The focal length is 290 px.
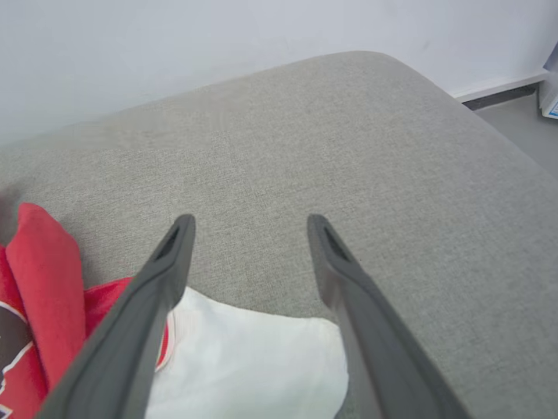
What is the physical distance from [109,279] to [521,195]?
0.33 metres

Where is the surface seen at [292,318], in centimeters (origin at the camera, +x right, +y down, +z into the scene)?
(0.8, 7.0, 18.5)

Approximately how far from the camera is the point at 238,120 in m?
0.31

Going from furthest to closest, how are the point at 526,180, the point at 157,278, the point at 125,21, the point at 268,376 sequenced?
1. the point at 125,21
2. the point at 526,180
3. the point at 268,376
4. the point at 157,278

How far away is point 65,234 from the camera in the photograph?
202mm

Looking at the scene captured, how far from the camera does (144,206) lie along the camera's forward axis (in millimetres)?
240

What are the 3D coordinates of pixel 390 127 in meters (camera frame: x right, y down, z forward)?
(0.109, -0.082, 0.292)

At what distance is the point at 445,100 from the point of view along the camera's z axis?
0.33 metres

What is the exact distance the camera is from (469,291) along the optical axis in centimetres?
19.5

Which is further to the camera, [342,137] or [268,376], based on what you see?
[342,137]

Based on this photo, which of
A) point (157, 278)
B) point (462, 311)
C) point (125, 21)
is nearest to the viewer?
point (157, 278)

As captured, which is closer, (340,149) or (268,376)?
(268,376)

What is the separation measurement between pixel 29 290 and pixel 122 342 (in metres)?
0.15

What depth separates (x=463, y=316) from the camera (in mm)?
186

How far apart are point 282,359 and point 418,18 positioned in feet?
2.24

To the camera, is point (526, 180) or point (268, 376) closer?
point (268, 376)

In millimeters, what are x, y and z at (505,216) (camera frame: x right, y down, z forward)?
(170, 5, 227)

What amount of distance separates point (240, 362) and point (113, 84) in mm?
525

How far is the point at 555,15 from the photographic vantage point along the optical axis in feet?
2.22

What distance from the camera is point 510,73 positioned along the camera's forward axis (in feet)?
2.51

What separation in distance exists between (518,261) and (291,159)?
0.599 feet

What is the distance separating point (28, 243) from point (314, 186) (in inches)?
8.46

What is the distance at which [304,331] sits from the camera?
0.592ft
